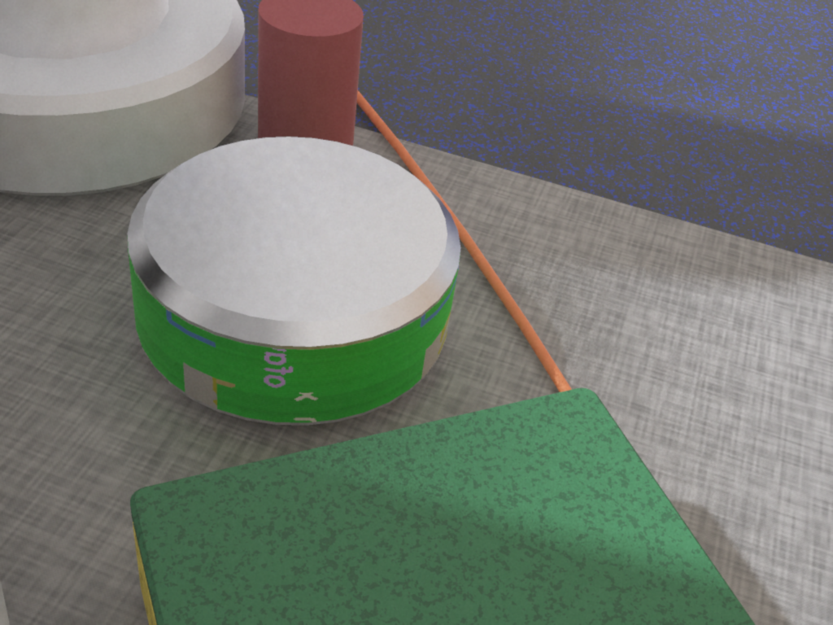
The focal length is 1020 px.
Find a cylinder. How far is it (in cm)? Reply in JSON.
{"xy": [308, 68], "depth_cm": 31.6}
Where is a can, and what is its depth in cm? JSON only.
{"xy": [292, 279], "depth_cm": 24.3}
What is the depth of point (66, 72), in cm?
30.1
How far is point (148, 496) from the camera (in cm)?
19.6
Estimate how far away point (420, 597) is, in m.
0.186
